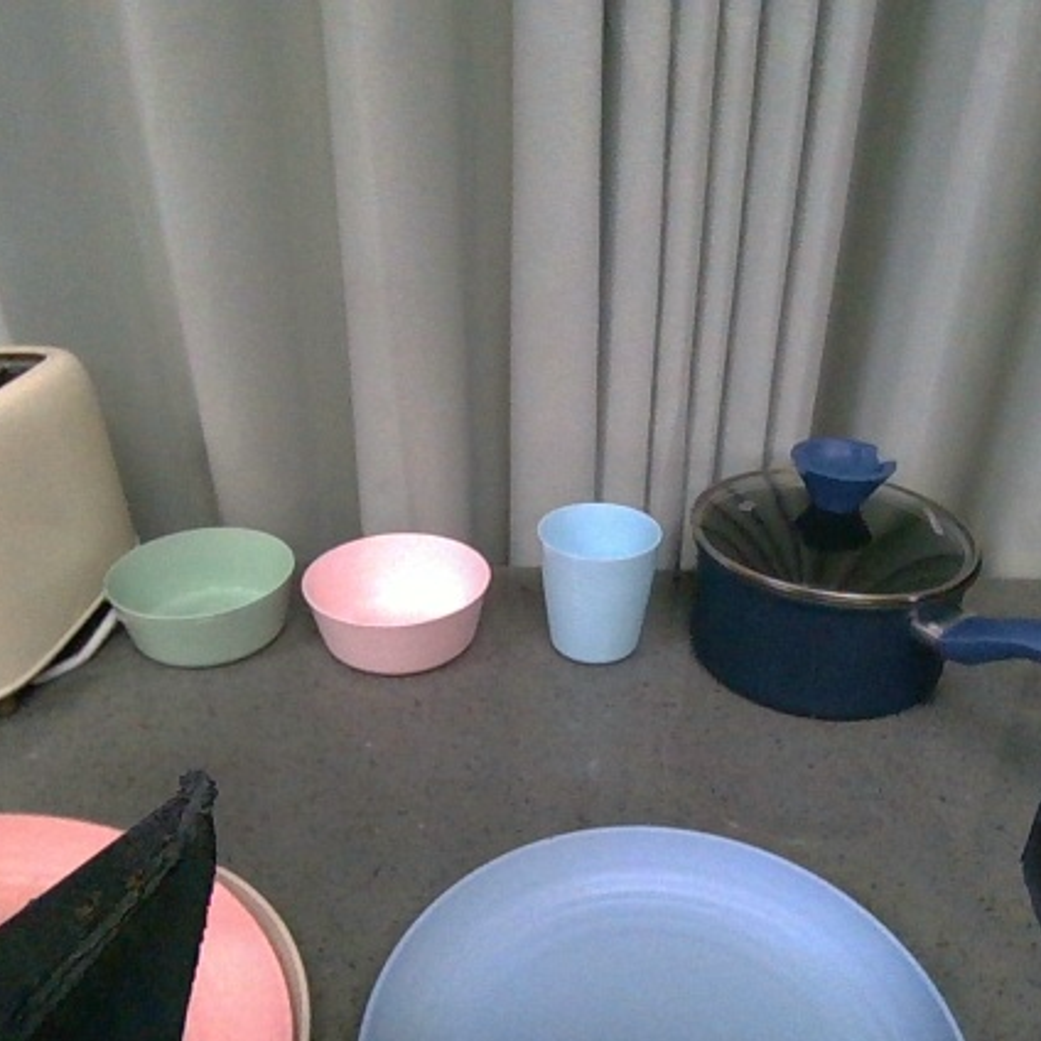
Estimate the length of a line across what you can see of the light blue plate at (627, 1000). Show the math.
Real size ≈ 21.8 cm
Edge pixels: (369, 1002), (944, 1002)
Size in the image = 944 − 369 = 575 px
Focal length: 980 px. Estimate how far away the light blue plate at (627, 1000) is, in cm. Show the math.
Distance = focal length × real size / size in the image = 980 × 21.8 / 575 = 37.2 cm
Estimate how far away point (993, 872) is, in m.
0.467
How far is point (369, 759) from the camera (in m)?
0.532
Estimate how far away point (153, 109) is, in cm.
55.6
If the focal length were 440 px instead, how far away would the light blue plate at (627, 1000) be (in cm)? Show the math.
Distance = focal length × real size / size in the image = 440 × 21.8 / 575 = 16.7 cm
